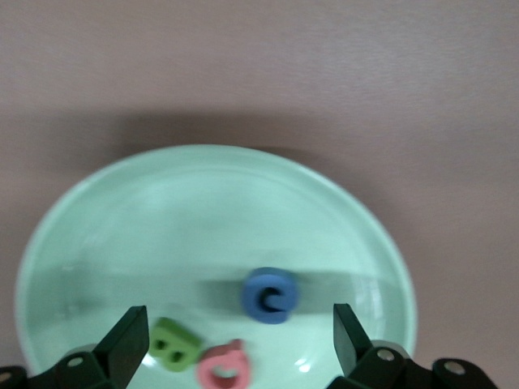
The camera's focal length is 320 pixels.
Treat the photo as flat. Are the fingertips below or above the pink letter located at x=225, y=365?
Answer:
In the photo, the fingertips are above the pink letter located at x=225, y=365.
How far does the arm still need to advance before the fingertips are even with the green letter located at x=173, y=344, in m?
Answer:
I'd say 0.012 metres.
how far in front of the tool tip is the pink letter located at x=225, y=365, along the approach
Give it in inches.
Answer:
Approx. 0.6 inches.
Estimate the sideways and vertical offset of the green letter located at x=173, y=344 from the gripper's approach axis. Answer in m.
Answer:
It's 0.039 metres to the left and 0.027 metres down in the gripper's frame.
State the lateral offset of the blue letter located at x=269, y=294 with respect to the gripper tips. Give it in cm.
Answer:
1.5 centimetres to the right, approximately.
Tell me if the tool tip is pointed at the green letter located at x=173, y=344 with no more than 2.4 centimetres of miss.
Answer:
No
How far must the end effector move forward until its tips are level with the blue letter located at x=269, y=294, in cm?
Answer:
I'd say 0.6 centimetres.
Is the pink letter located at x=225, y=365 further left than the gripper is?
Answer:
Yes
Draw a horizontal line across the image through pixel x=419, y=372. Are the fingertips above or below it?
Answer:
In the image, the fingertips are above pixel x=419, y=372.
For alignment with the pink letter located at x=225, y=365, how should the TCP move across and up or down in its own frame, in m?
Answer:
To center the pink letter located at x=225, y=365 on the tool axis, the gripper moves 0.010 metres to the left and 0.042 metres down.
